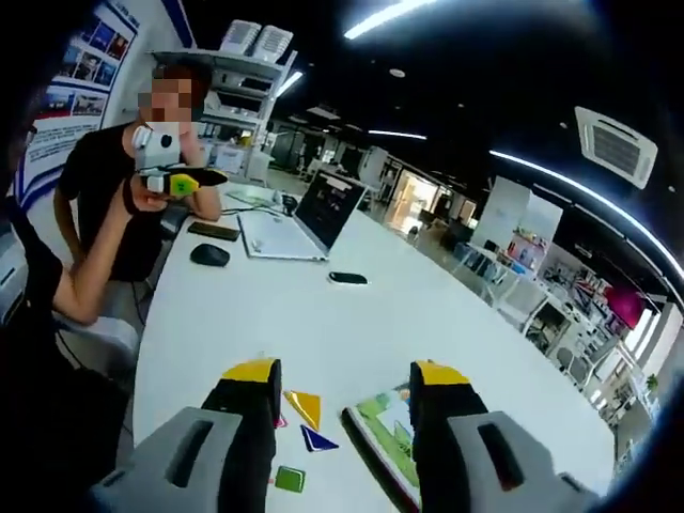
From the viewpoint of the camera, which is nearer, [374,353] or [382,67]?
[374,353]

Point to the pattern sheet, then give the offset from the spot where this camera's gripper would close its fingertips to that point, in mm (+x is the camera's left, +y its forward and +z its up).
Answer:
[391, 445], offset (-50, 89, -191)

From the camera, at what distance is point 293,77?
303.2 cm

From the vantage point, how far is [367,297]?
0.609 m

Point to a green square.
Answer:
[286, 478]

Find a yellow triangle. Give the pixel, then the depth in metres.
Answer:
(307, 407), 0.262 metres

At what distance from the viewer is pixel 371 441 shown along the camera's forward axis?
214 mm

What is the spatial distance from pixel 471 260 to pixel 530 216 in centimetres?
162.8

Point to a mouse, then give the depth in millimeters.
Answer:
(211, 254), 473 millimeters

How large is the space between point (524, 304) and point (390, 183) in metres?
4.039

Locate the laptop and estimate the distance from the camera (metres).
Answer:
[289,222], 0.898 metres

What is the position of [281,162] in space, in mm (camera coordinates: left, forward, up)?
(1545, 5048, 2328)

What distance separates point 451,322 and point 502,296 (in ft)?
4.484

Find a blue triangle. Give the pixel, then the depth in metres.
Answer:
(315, 438), 0.220 metres

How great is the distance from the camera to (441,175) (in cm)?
454.4

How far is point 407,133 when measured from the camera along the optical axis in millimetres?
4097

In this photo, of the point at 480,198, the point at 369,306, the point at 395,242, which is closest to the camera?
the point at 369,306

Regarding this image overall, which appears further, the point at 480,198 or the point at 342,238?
the point at 480,198

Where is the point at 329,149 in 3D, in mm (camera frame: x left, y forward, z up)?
(357, 4948, 2597)

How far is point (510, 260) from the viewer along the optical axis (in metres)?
2.741

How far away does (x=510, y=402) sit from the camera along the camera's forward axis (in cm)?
35.0

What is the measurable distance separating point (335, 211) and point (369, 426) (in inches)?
24.53

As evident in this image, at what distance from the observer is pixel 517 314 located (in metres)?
1.512
